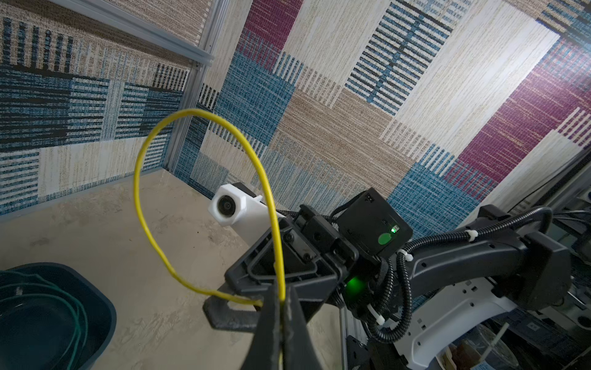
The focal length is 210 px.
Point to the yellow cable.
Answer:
[135,186]

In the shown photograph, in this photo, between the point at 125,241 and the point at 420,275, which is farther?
the point at 125,241

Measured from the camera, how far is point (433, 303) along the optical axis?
37.5 cm

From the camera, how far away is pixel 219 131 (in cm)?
70.9

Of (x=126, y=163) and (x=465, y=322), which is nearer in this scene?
(x=465, y=322)

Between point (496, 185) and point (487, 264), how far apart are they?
0.443 m

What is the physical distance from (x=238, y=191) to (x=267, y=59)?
0.520m

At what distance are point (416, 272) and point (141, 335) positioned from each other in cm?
42.3

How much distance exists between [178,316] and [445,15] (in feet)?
2.748

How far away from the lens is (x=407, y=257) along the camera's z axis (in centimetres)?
24.3

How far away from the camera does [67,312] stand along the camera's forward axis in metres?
0.310

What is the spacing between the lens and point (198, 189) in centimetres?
79.3

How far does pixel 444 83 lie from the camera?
521 mm

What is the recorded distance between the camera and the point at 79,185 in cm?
50.8

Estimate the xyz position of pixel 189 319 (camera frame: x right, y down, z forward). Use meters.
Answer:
(-0.178, 0.250, 0.392)

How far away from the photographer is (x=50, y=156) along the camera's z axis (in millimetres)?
422

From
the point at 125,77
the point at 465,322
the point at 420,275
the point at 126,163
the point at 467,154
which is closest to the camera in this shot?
the point at 420,275

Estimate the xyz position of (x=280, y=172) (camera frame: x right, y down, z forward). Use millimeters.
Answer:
(-10, -20, 694)
